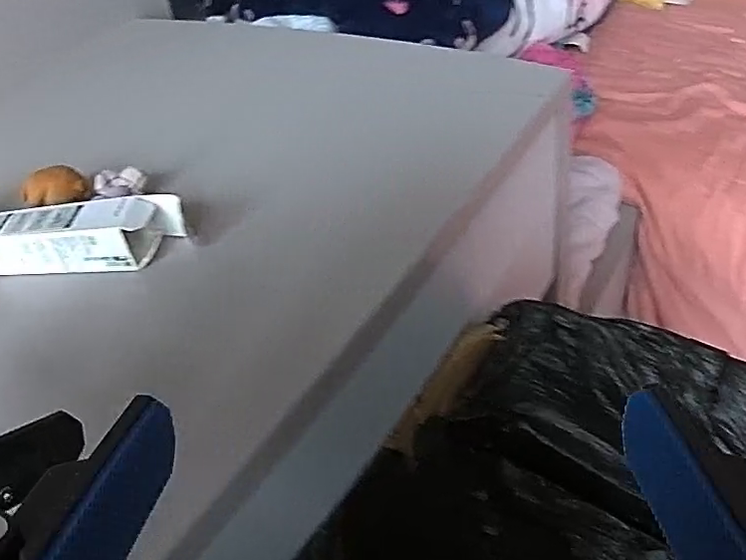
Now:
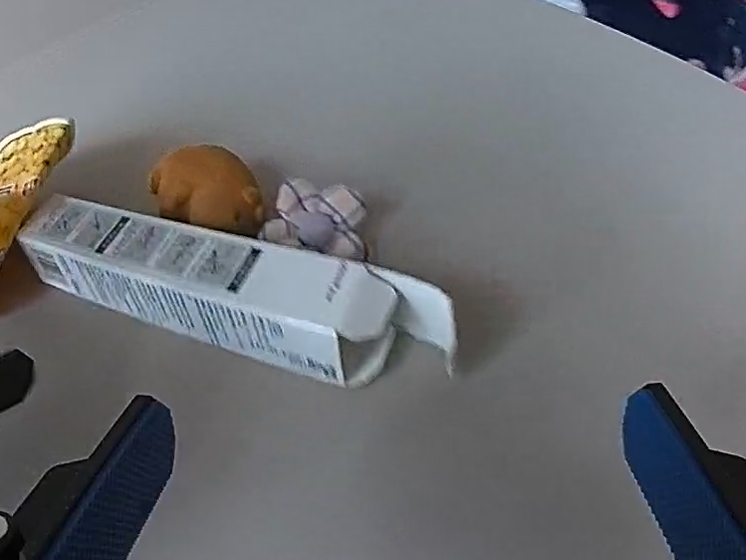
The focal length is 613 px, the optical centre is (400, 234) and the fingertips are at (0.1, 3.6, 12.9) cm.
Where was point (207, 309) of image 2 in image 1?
[57, 244]
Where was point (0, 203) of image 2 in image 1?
out of view
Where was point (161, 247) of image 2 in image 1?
[29, 220]
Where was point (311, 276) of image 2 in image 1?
[107, 208]
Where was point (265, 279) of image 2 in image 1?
[84, 217]
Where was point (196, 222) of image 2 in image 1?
[49, 204]
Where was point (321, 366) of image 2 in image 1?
[121, 258]
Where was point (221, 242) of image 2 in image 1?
[63, 208]
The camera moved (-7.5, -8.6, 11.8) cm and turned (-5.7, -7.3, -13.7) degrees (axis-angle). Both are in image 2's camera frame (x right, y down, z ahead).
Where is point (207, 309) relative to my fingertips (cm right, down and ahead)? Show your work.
In image 1: (57, 244)
Lens distortion: too large to triangulate
Depth by eye ≈ 18.4 cm
Right of the camera ≈ -6.1 cm
Down from the camera ≈ 2.3 cm
Offset = (right, down, depth) − fingertips = (-6.1, 2.3, 18.4) − (0.1, 3.6, 12.9) = (-6.2, -1.3, 5.5) cm
Between the fingers? no
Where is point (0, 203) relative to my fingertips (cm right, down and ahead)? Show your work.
In image 1: out of view, so can't triangulate
Depth by eye ≈ 20.0 cm
Right of the camera ≈ -15.5 cm
Down from the camera ≈ -1.2 cm
Offset = (right, down, depth) − fingertips = (-15.5, -1.2, 20.0) − (0.1, 3.6, 12.9) = (-15.6, -4.8, 7.1) cm
Between the fingers? no
